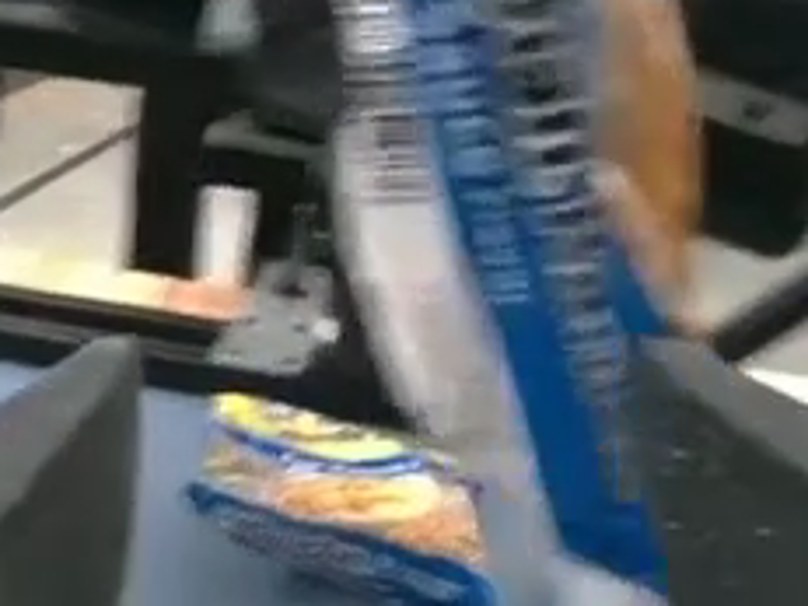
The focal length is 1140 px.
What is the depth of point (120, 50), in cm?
105.0
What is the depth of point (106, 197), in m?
3.62
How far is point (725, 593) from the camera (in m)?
0.09
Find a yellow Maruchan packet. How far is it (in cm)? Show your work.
Pixel: (327, 495)
Edges: (203, 461), (481, 547)
Span in the image = √((481 - 203)² + (547 - 461)²) = 291 px
Physical span ≈ 12.0 cm
Depth = focal length · physical span / span in the image = 1140 · 12.0 / 291 = 47.0 cm
